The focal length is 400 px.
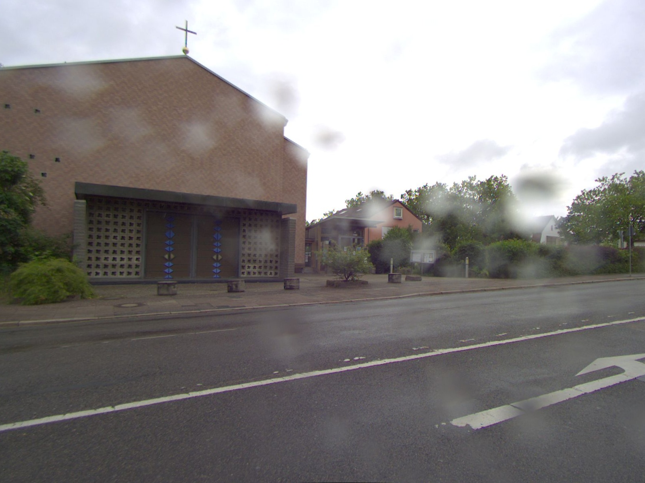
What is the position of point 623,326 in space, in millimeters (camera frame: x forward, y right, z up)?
(6971, 5558, -1508)

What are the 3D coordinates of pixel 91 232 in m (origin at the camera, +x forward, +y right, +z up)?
(17.64, -9.82, 0.36)

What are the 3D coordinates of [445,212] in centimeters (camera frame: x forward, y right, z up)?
(4963, 1567, 357)

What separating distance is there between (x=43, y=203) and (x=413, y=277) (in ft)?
59.6

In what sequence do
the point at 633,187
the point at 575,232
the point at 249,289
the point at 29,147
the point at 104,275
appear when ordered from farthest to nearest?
the point at 575,232 > the point at 633,187 > the point at 29,147 > the point at 104,275 > the point at 249,289

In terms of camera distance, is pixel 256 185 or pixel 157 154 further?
pixel 256 185

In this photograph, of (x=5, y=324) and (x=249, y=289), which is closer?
(x=5, y=324)

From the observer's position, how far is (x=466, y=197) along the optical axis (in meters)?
64.2

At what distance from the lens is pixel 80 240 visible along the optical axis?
648 inches

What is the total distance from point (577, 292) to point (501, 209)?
128 feet

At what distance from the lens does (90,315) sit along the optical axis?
31.6 ft

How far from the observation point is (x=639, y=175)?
48626mm

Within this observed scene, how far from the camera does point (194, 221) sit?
19.8m

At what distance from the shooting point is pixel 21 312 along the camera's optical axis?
9.60 meters

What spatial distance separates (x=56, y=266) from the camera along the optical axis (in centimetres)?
1192

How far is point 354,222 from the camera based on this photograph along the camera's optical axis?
29.2 metres

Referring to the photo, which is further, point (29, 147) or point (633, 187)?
point (633, 187)

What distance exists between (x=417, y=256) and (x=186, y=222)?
15.3 metres

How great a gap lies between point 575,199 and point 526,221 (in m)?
14.9

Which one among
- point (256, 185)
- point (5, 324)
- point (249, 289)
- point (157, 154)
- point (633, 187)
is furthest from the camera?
point (633, 187)

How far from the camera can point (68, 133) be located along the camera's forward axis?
20.4m

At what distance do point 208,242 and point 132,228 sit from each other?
338cm

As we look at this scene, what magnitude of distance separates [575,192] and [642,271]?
112 feet
